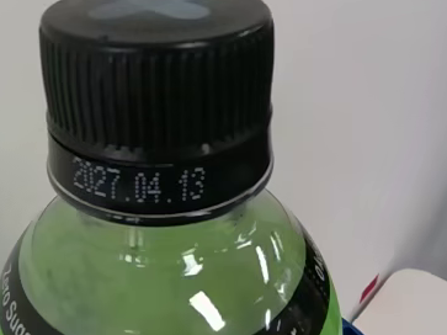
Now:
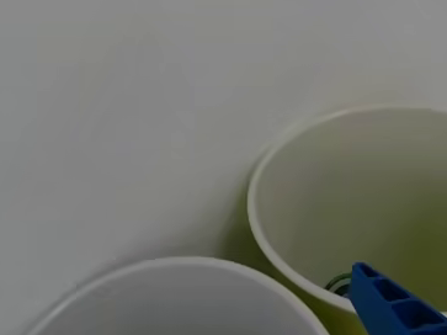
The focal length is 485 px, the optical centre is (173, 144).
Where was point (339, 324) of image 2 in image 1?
out of view
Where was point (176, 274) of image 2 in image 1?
out of view
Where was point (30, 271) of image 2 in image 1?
out of view
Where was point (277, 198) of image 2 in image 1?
out of view
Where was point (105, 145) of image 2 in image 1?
out of view
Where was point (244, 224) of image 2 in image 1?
out of view
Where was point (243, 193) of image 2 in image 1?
out of view
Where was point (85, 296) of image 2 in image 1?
out of view
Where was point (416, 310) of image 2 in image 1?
on the gripper
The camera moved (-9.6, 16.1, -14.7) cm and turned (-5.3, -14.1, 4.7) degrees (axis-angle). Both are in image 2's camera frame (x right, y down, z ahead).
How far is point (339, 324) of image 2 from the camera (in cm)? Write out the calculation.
Match in image 1: out of view, so can't triangulate
Estimated depth ≈ 29.4 cm
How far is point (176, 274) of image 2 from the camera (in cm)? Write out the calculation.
Match in image 1: out of view, so can't triangulate
Estimated depth ≈ 33.1 cm
